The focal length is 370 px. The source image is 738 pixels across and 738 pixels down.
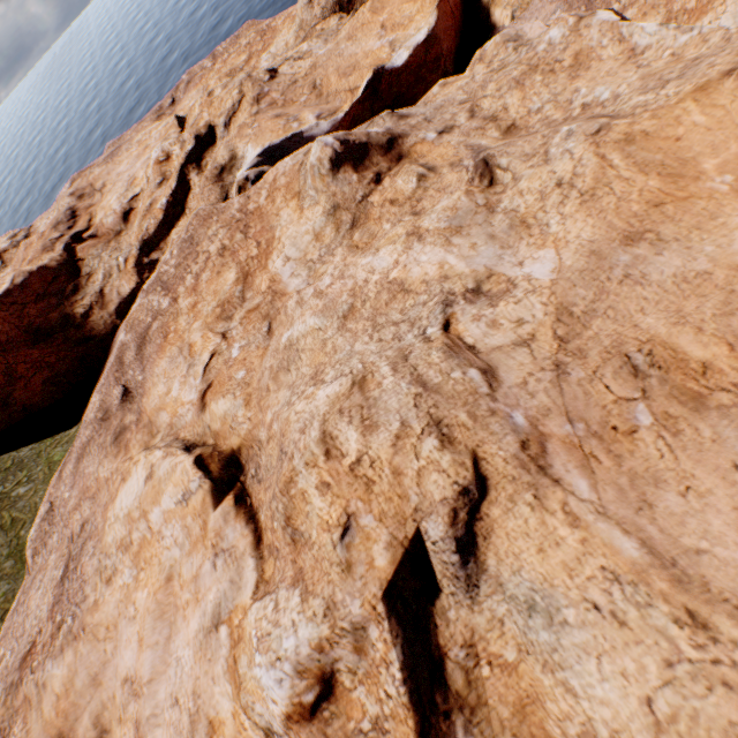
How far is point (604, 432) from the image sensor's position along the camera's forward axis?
1074 centimetres

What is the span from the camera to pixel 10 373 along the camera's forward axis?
28484 mm

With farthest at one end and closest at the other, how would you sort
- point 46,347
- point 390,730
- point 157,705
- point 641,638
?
point 46,347 → point 157,705 → point 390,730 → point 641,638

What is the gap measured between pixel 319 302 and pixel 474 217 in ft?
27.5

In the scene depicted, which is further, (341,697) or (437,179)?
(437,179)

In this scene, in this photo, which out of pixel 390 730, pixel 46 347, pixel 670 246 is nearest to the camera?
pixel 390 730

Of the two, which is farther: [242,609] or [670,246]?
[242,609]

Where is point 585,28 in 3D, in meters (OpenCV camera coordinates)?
(11.04, -17.40, 18.84)

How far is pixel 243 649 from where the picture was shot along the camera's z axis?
40.6 feet

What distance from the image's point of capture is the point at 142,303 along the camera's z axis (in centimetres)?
2469

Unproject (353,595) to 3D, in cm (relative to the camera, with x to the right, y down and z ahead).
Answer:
(-46, 664, 1082)

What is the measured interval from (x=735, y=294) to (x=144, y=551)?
23.3 m

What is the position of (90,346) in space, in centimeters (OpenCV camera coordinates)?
(-2351, -190, 3116)

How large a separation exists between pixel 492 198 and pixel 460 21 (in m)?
29.4

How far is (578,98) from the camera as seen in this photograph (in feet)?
57.3

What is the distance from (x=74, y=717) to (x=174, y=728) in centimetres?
478

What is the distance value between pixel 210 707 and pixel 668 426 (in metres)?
16.8

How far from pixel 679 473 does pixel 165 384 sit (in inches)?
922

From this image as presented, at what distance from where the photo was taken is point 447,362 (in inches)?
492

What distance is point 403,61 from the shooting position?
2877 centimetres

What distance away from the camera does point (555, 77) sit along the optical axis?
62.1ft

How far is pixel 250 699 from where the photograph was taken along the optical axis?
1166 centimetres

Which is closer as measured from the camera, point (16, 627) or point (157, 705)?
point (157, 705)
